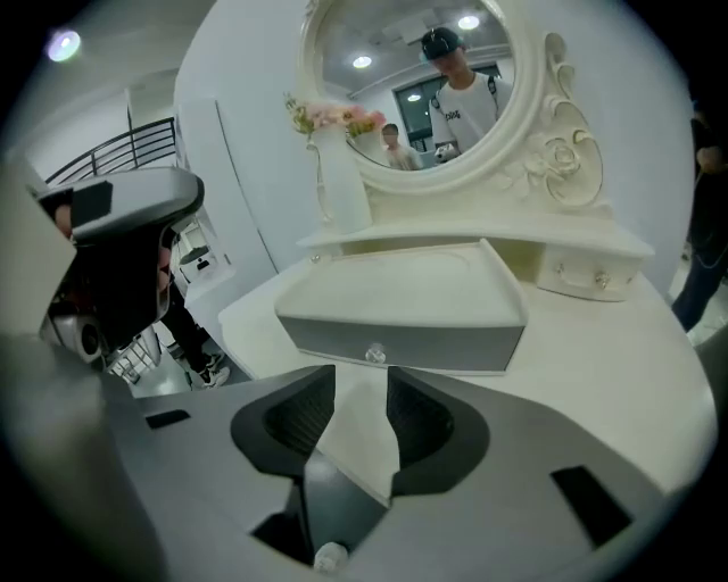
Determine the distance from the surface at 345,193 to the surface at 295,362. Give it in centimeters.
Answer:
32.8
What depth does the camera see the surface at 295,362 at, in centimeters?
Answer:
20.4
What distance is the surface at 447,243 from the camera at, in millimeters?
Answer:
243
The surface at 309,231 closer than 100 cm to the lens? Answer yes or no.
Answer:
Yes.
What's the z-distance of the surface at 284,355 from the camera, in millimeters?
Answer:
220
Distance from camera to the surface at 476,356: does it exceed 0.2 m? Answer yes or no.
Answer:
No.
